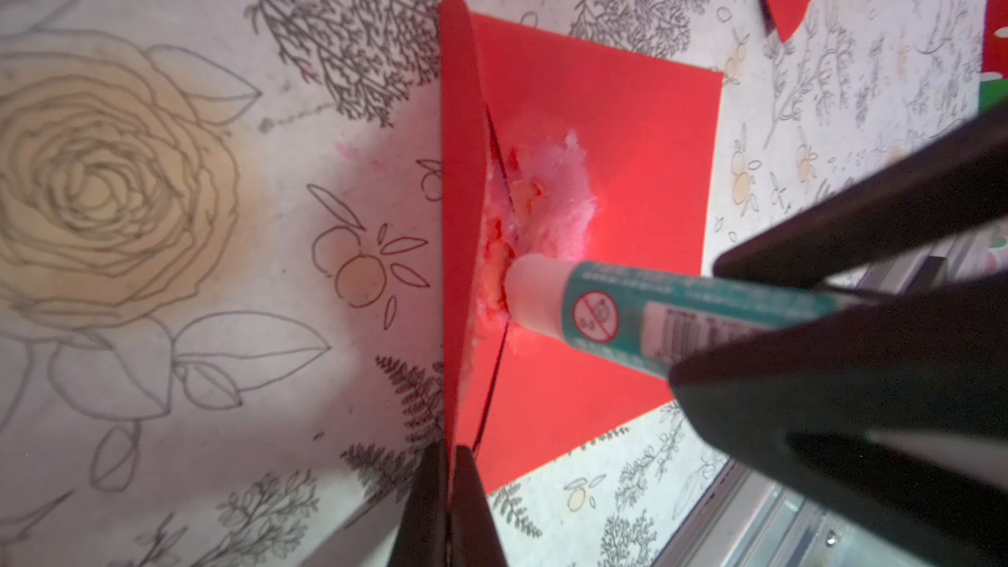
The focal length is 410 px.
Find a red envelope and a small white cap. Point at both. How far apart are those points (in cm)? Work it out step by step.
Red envelope: at (552, 84), depth ≈ 10.2 cm
Small white cap: at (540, 275), depth ≈ 8.9 cm
Difference in the image plane ≈ 4.3 cm
Depth difference = 10.2 − 8.9 = 1.3 cm
Straight-line distance = √(difference in the image plane² + depth difference²) = √(4.3² + 1.3²) = 4.5 cm
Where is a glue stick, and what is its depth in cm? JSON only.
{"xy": [641, 318], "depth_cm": 7.0}
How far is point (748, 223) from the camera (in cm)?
16.6
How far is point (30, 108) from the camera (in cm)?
5.7
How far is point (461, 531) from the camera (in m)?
0.067
